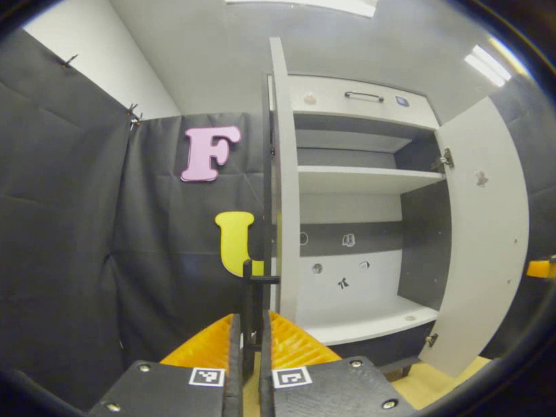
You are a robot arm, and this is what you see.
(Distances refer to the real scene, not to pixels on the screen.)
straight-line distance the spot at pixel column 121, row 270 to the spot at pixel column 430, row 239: 119.9 cm
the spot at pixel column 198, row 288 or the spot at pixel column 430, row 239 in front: the spot at pixel column 430, row 239
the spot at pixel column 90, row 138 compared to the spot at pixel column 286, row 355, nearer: the spot at pixel column 286, row 355
